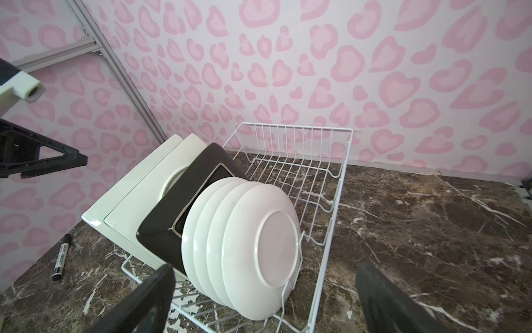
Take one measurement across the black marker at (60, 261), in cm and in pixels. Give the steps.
Physical size ≈ 14.0 cm
Edge pixels: (55, 280), (68, 233)
Size in pixels = √((68 - 55)² + (280 - 233)²) = 49 px
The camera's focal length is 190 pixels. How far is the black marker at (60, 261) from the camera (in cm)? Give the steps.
Depth = focal length × physical size / size in pixels = 190 × 14.0 / 49 = 54.3 cm
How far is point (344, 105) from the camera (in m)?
0.476
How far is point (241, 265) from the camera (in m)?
0.257
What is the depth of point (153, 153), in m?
0.363
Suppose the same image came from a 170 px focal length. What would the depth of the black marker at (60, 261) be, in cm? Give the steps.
Depth = focal length × physical size / size in pixels = 170 × 14.0 / 49 = 48.6 cm
